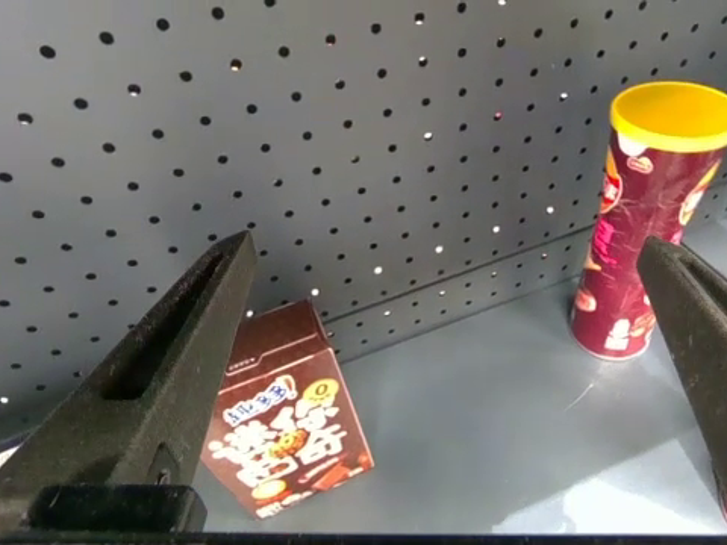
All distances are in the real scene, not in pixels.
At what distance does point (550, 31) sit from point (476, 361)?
0.254 meters

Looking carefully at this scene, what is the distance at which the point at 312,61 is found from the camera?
0.880 ft

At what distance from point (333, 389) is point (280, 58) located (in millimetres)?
181

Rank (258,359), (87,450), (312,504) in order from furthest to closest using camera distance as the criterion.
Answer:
(312,504)
(258,359)
(87,450)

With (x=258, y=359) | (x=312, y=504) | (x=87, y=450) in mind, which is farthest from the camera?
(x=312, y=504)

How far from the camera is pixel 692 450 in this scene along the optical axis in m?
0.331

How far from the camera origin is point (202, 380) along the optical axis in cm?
9.8

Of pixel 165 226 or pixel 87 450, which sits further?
pixel 165 226

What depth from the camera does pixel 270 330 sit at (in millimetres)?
281

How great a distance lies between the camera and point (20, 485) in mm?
67

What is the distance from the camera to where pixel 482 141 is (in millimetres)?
333

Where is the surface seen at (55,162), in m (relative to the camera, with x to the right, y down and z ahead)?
(-0.153, -0.055, 0.264)

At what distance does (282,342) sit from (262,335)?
15mm

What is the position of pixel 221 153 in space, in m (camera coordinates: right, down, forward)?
(-0.079, -0.067, 0.289)

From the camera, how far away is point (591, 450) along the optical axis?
345 millimetres

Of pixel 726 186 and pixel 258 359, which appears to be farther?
pixel 726 186

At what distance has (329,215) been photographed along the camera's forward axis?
1.110 ft

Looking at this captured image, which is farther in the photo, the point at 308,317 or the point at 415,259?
the point at 415,259

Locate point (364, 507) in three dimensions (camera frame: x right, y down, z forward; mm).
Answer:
(1, 164, 347)

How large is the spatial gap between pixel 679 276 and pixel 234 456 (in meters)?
0.262

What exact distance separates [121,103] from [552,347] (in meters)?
0.351

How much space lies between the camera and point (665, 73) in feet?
1.105

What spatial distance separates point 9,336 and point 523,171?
354mm
